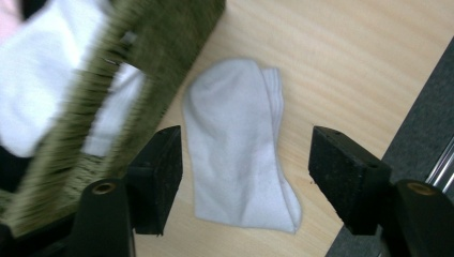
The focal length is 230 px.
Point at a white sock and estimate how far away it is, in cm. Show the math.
Position in the image: (233, 106)
Edge pixels: (230, 60), (249, 226)
Size in the image = sqrt((249 - 230)^2 + (226 - 60)^2) = 167 px
True size ≈ 14.6 cm
Distance = focal length * true size / size in the image = 230 * 14.6 / 167 = 20.1 cm
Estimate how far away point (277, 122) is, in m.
0.20
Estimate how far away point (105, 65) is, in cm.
8.6
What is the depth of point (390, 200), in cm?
6.5
